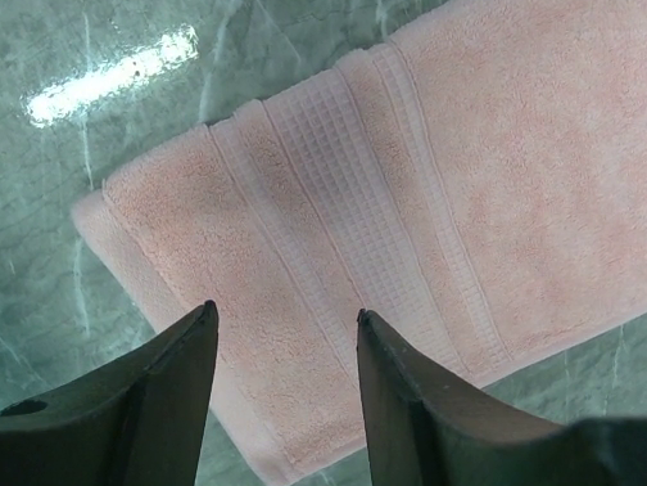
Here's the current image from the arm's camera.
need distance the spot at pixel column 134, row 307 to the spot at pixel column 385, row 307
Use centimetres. Around 11.6 centimeters.
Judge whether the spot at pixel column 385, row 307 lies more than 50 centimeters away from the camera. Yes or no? No
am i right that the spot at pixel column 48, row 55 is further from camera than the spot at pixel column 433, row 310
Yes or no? No
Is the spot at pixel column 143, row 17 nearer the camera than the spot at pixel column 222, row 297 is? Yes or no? Yes
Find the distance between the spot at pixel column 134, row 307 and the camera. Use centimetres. I'd say 22.3 centimeters.
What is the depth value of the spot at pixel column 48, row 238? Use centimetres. Somewhere near 20.6 centimeters.
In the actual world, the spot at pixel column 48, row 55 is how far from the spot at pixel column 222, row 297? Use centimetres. That's roughly 11.8 centimeters.
